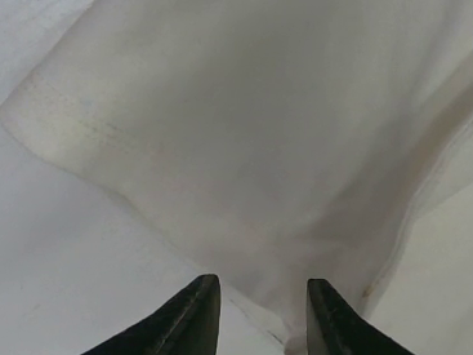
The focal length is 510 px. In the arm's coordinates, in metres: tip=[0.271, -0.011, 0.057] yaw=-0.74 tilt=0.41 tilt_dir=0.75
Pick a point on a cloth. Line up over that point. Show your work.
Cloth: at (431, 112)
Going straight down, the gripper lands at: (262, 225)
Offset right in the picture: about 0.056 m
Offset up in the picture: about 0.042 m
Picture right, in the arm's axes = (cos(yaw), sin(yaw)) = (cos(-0.74), sin(-0.74)) = (0.738, -0.674)
Picture up, in the arm's axes = (-sin(yaw), cos(yaw)) = (0.674, 0.738)
Move = offset right * picture right + offset up * picture up = 0.056 * (0.738, -0.674) + 0.042 * (0.674, 0.738) = (0.070, -0.007) m
Goal = tip + move = (0.271, -0.011) + (0.070, -0.007) = (0.341, -0.018) m
Length of the move = sqrt(0.070^2 + (-0.007)^2) = 0.070 m
Lined up before the move (within 0.02 m)? 0.070 >= 0.02, so no
